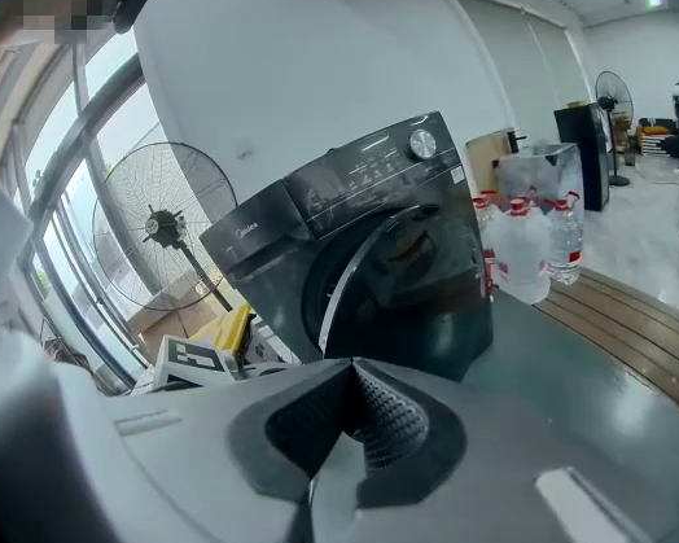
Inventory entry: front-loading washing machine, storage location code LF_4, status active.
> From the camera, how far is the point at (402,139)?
341mm
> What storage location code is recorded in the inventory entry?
The recorded storage location code is LF_4.
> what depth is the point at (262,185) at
1027mm
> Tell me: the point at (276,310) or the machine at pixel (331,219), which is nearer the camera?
the machine at pixel (331,219)
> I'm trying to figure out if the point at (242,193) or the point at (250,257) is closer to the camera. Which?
the point at (250,257)
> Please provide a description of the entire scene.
A wide-angle view from above a gripper shows a dark front-loading washing machine with its door ajar, standing in a bright room with white walls. A pedestal fan stands near large windows on the left, while clear plastic bottles with red caps are grouped to the right of the appliance. Another fan and a dark cabinet are visible in the background on the right.
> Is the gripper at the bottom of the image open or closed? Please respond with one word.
Closed
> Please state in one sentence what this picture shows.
The picture shows a gripper facing a dark washing machine in a bright room that also contains fans and large plastic bottles.
